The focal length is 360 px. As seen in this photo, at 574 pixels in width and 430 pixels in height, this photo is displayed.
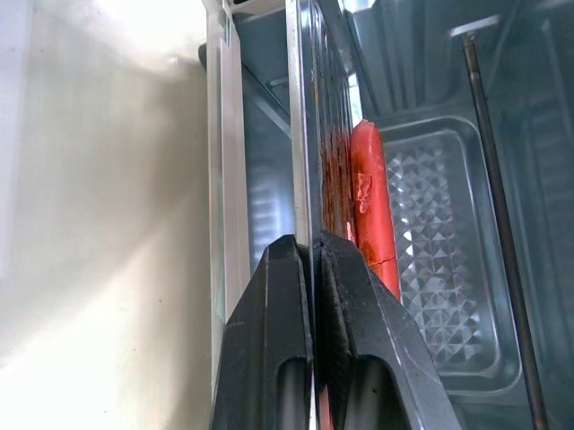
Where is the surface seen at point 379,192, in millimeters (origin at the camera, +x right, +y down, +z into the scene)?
(44, -10, 160)

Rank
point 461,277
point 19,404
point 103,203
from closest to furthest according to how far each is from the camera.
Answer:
point 19,404
point 103,203
point 461,277

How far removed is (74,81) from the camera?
0.16 m

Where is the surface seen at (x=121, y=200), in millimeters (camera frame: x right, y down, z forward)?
(-79, -7, 173)

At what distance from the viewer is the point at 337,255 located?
0.245ft

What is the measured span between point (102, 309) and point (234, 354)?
118 mm

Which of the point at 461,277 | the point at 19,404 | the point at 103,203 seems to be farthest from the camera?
the point at 461,277

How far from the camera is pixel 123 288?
0.537ft

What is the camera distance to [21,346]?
0.394ft

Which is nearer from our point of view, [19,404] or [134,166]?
[19,404]

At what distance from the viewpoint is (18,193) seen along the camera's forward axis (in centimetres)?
12.9

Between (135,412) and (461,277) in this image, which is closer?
(135,412)

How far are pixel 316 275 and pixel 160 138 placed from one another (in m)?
0.16

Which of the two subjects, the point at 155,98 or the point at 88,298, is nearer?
the point at 88,298

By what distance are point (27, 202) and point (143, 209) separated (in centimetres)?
5.8

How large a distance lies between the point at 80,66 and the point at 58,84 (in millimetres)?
18

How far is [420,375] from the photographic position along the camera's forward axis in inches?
2.18

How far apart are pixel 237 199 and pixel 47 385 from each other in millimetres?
96

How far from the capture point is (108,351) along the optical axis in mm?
150

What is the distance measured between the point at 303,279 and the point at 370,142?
11.6cm

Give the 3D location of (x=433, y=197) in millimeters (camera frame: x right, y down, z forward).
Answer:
(118, -13, 275)

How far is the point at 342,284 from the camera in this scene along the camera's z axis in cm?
6.8

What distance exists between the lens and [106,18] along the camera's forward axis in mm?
184
